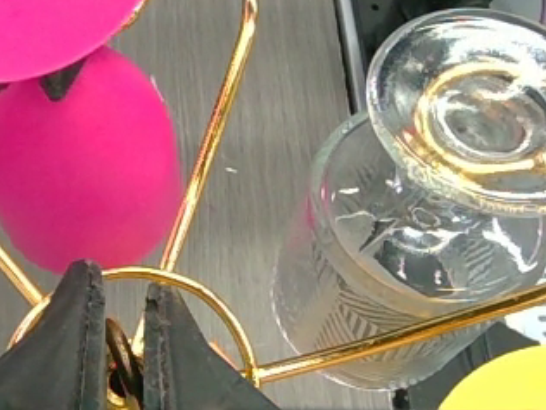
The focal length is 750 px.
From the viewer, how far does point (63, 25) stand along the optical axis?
0.555ft

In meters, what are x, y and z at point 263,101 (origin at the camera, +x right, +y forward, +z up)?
(-0.010, 0.593, 0.081)

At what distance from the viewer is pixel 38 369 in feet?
0.295

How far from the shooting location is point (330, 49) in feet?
2.063

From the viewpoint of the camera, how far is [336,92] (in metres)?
0.610

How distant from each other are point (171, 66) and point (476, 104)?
17.44 inches

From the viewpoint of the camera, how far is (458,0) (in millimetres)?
519

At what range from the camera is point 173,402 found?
8.3 cm

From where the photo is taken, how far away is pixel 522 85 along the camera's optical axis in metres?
0.179

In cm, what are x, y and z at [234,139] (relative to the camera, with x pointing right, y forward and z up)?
(-3.1, 57.3, 5.0)

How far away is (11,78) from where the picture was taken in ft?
0.529

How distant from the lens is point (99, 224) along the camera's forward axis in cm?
25.6

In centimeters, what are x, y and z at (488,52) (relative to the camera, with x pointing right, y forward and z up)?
(4.8, 18.1, 3.5)
